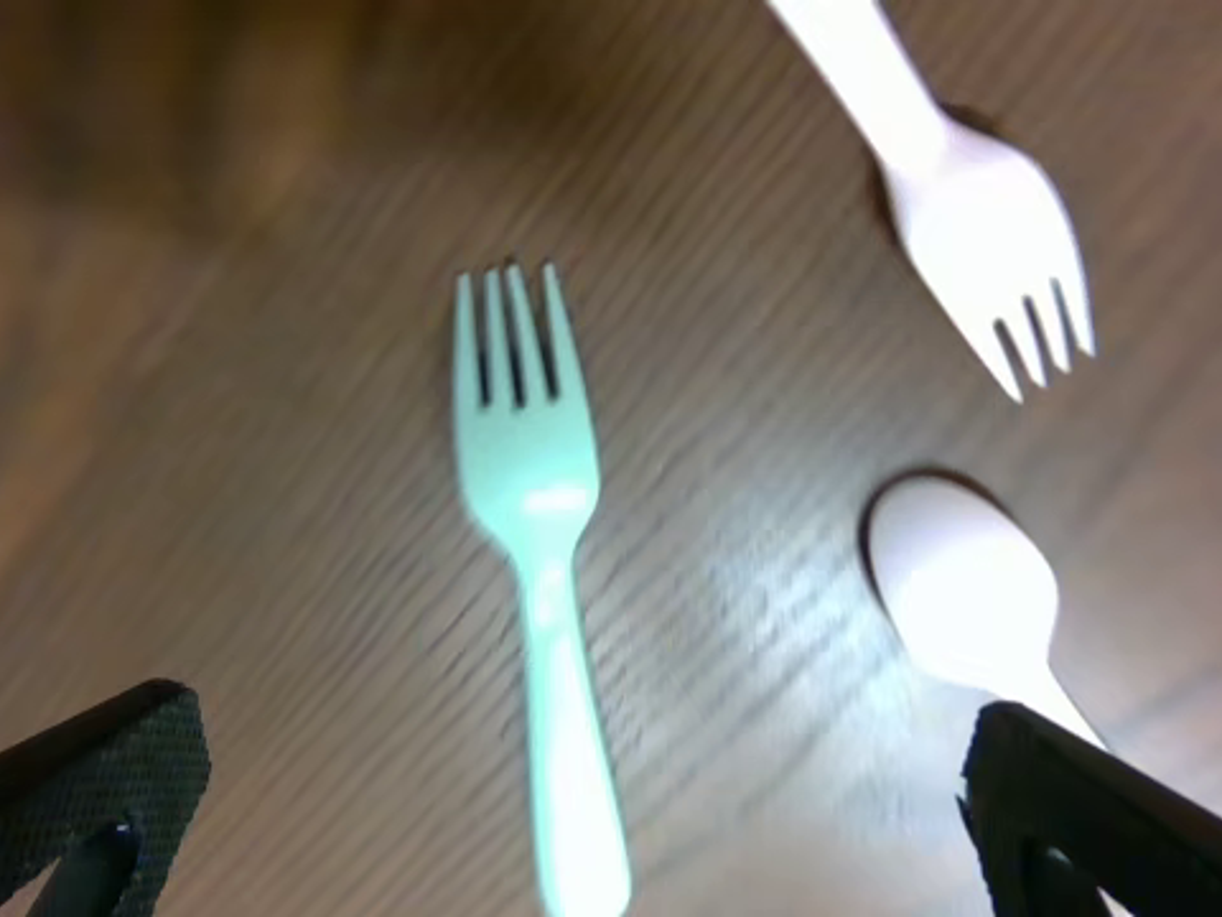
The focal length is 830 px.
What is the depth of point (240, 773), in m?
0.19
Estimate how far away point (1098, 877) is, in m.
0.07
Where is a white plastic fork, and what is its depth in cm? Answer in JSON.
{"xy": [978, 212], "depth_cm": 14.9}
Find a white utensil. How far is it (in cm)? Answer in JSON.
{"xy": [961, 571], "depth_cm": 16.8}
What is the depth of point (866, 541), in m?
0.17
